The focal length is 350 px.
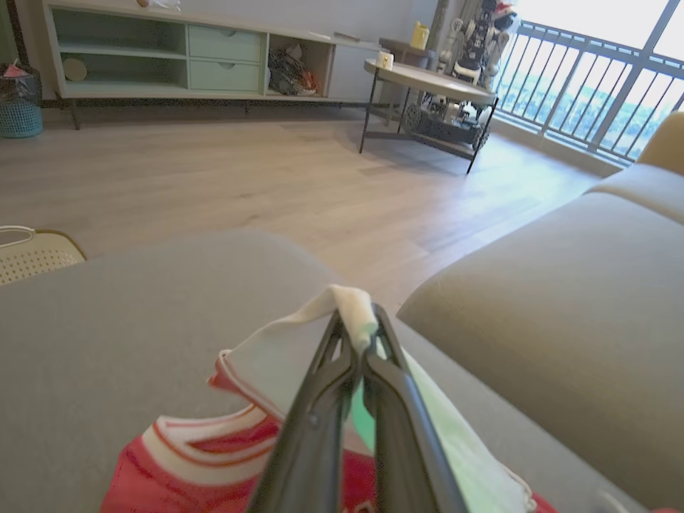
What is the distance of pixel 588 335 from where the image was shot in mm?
482

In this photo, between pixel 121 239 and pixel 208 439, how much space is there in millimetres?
1001

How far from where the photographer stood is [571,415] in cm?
43.5

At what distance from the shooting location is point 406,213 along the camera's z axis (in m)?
1.492

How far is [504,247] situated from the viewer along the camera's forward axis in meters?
0.673

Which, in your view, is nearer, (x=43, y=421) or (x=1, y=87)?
(x=43, y=421)

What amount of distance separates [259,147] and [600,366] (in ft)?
5.592

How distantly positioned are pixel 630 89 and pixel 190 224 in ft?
10.264

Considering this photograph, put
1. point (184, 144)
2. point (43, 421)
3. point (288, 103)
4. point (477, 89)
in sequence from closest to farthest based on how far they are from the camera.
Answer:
1. point (43, 421)
2. point (184, 144)
3. point (477, 89)
4. point (288, 103)

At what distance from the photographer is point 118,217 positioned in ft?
3.674

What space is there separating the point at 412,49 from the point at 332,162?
125.0cm

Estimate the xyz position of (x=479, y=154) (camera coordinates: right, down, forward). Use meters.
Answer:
(0.964, -0.706, 2.437)

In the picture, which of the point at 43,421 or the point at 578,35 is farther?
the point at 578,35

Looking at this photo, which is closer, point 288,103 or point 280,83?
point 280,83

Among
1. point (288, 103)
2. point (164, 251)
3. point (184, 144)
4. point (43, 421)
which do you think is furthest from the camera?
point (288, 103)

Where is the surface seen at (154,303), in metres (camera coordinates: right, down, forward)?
(-0.188, 0.048, 0.363)

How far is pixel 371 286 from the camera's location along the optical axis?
1067 millimetres

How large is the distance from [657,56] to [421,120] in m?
1.717

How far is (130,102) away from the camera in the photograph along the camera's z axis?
1.964 meters

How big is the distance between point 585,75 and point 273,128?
2.459 meters

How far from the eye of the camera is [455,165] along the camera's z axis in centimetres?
212.9

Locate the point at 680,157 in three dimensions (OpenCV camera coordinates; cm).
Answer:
(176.0, -51.5, 172.7)

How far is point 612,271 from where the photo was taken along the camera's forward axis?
0.656m
